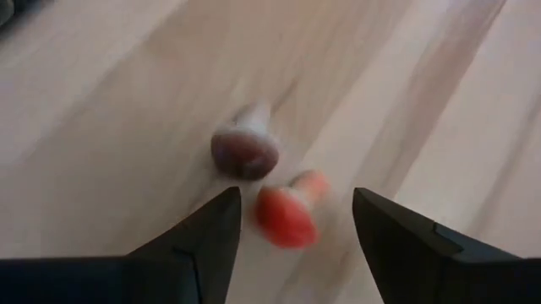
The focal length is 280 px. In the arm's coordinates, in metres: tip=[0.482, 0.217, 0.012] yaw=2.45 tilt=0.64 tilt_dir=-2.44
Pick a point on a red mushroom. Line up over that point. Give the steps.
Red mushroom: at (286, 203)
Going straight down, the gripper lands at: (299, 200)
Offset right in the picture ≈ -0.007 m
Offset up in the picture ≈ -0.002 m
Picture right, in the arm's axes = (cos(yaw), sin(yaw)) = (cos(2.45), sin(2.45)) = (-0.770, 0.638)
Picture up, in the arm's axes = (-sin(yaw), cos(yaw)) = (-0.638, -0.770)
Move = offset right × picture right + offset up × picture up = -0.007 × (-0.770, 0.638) + (-0.002) × (-0.638, -0.770) = (0.007, -0.003) m
New position = tip + move = (0.482, 0.217) + (0.007, -0.003) = (0.489, 0.214) m
Distance to move = √(0.007² + (-0.003)²) = 0.008 m
Lined up to begin with (within 0.02 m)? 0.008 < 0.02, so yes
